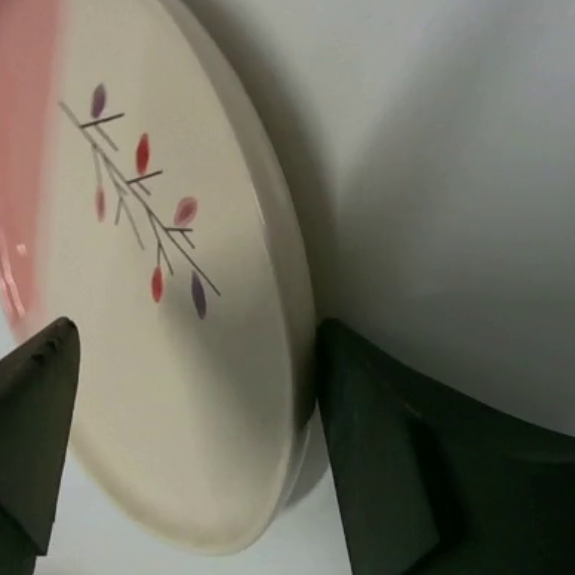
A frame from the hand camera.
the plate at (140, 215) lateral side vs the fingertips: left
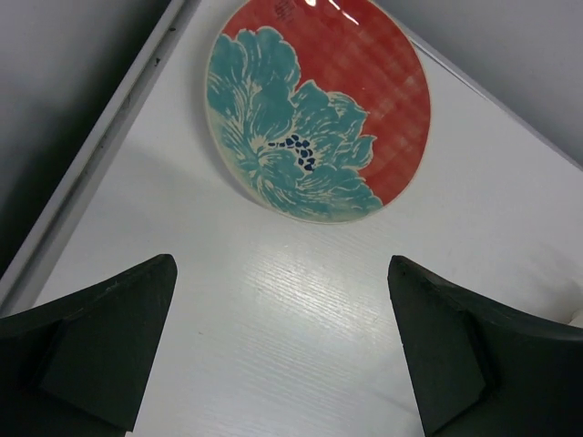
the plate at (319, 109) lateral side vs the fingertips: right
